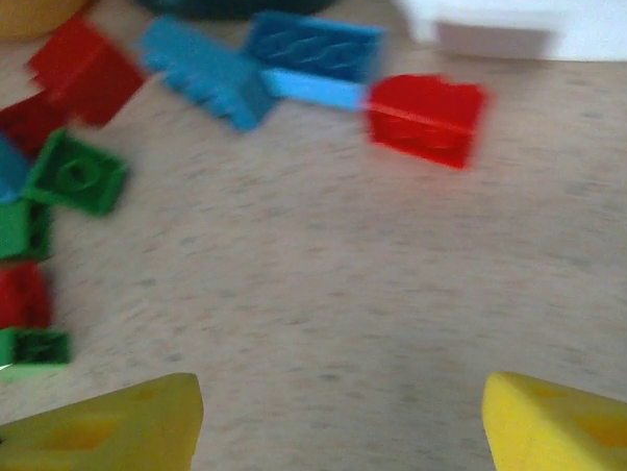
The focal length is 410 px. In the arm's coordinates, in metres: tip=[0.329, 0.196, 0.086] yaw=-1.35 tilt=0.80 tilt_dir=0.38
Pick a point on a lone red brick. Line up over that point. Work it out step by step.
Lone red brick: at (425, 118)
Going straight down, the gripper lands at: (371, 387)
Gap right in the picture ≈ 0.028 m
Gap up in the picture ≈ 0.097 m
Picture right, in the arm's axes = (cos(yaw), sin(yaw)) = (cos(-1.35), sin(-1.35)) = (0.219, -0.976)
Picture up, in the arm's axes = (-sin(yaw), cos(yaw)) = (0.976, 0.219)
Move = gap right * picture right + gap up * picture up = 0.028 * (0.219, -0.976) + 0.097 * (0.976, 0.219) = (0.101, -0.006) m
Target = tip + move = (0.329, 0.196) + (0.101, -0.006) = (0.430, 0.190) m
Length of the move = sqrt(0.101^2 + (-0.006)^2) = 0.101 m
Lined up before the move (within 0.02 m)? 0.101 >= 0.02, so no
